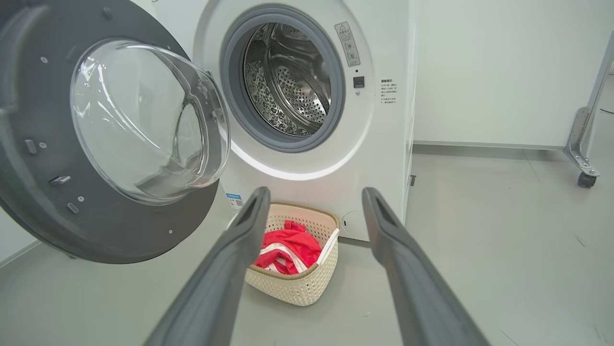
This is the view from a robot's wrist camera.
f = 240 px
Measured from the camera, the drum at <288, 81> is 81.8 centimeters away.
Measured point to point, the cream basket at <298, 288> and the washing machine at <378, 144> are 32.7 centimeters apart.
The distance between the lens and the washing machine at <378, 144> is 46.4 centimeters.
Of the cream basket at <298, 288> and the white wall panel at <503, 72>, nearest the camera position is the cream basket.
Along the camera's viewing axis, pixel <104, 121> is 28.2 centimeters out.
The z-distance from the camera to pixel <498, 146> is 87.4 centimeters.
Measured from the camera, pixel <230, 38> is 50.0 centimeters away.
